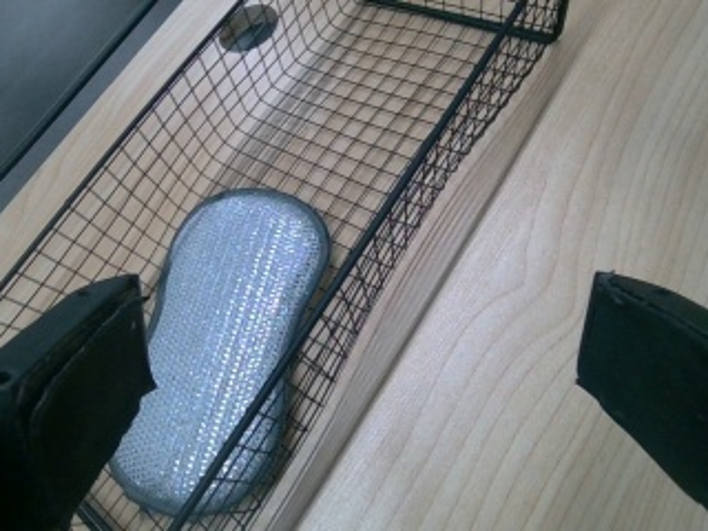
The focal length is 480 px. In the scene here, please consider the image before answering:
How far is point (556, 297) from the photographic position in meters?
0.24

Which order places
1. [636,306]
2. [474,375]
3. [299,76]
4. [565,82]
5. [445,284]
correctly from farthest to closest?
[299,76]
[565,82]
[445,284]
[474,375]
[636,306]

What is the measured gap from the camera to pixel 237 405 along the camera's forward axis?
22.6cm

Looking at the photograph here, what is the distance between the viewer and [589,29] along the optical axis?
292mm

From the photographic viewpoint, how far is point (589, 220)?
0.817 feet

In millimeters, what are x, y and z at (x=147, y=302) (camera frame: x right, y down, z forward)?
(-128, 23, 286)

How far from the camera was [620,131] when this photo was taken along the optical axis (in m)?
0.26

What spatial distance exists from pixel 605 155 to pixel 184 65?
0.737 ft

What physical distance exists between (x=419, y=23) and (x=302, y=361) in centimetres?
23.7

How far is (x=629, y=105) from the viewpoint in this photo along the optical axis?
0.27 m

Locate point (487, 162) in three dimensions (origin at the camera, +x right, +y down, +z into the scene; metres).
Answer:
(0.073, -0.057, 0.273)

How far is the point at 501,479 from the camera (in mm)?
212

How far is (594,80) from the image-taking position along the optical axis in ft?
0.91

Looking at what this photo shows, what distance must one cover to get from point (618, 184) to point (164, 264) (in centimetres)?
24.8

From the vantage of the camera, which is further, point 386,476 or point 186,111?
point 186,111

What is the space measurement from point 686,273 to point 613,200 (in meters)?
0.05

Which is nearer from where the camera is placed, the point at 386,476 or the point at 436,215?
the point at 386,476

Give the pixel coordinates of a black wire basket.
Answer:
(414, 189)
